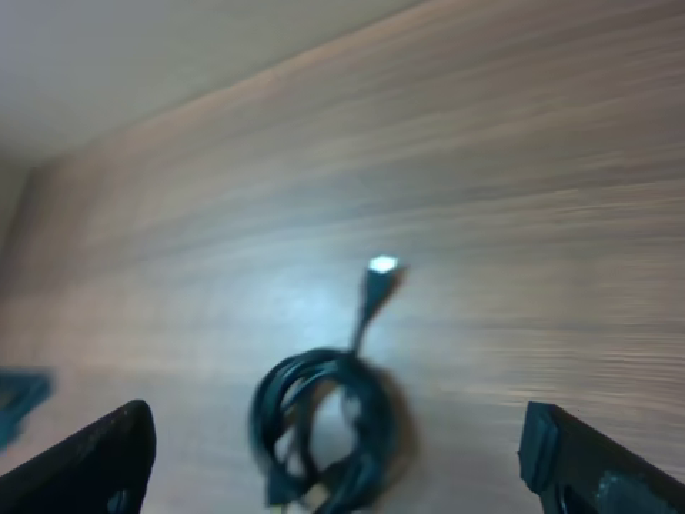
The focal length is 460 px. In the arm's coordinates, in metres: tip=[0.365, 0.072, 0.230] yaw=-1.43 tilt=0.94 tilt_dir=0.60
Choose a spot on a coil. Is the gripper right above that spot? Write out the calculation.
Coil: pixel (328, 421)
Where the gripper would land: (548, 437)
Error right in the picture ~ -0.165 m
Error up in the picture ~ 0.011 m
Picture right, in the arm's axes = (cos(yaw), sin(yaw)) = (cos(-1.43), sin(-1.43)) = (0.140, -0.990)
Picture up, in the arm's axes = (-sin(yaw), cos(yaw)) = (0.990, 0.140)
Move = error right * picture right + error up * picture up = -0.165 * (0.140, -0.990) + 0.011 * (0.990, 0.140) = (-0.012, 0.165) m
New position = tip + move = (0.365, 0.072) + (-0.012, 0.165) = (0.353, 0.237) m
Length of the move = sqrt((-0.012)**2 + 0.165**2) = 0.165 m
Lined up (within 0.02 m)? 0.165 >= 0.02, so no
